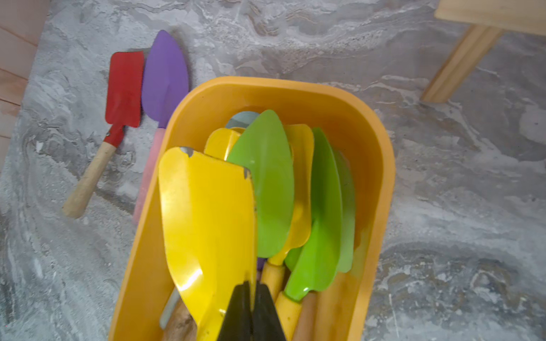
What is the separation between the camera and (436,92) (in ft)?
0.584

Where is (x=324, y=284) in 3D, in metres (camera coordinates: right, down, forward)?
(0.031, 0.067, 0.157)

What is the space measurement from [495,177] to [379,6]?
6.06 inches

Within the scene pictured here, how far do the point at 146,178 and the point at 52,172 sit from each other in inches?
8.89

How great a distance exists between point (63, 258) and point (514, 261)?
1.512ft

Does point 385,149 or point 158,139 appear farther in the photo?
point 158,139

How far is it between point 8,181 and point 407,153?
0.591m

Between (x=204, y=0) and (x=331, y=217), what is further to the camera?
(x=204, y=0)

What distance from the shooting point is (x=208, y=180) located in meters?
0.099

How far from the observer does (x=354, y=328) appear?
12.9 centimetres

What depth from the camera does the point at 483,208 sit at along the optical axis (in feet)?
0.570

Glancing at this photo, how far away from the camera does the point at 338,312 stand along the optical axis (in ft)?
0.591

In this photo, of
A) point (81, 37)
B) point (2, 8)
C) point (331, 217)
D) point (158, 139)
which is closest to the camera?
point (331, 217)

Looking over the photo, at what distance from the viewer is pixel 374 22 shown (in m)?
0.211

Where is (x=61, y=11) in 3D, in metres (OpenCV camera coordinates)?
(-0.387, -0.272, 0.390)

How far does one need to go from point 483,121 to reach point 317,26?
0.496 ft

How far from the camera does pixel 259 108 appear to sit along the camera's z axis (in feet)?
0.631

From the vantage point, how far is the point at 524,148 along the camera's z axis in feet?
0.561

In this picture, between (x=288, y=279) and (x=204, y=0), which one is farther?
(x=204, y=0)

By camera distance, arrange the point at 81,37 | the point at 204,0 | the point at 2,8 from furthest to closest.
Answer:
1. the point at 2,8
2. the point at 81,37
3. the point at 204,0

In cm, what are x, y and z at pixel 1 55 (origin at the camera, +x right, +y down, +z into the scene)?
(-53.9, -21.4, 41.6)

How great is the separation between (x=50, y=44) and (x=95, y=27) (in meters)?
0.126

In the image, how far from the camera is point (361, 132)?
0.521 feet
